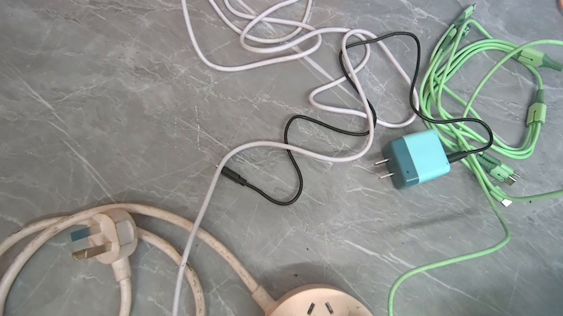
Sweeping your eyes across this photo in one direction, from which side, right or left, should you start so that the three-pin plug is seen before the loose blue charger? left
To fix the centring error on the loose blue charger, should the camera be rotated right or left? right
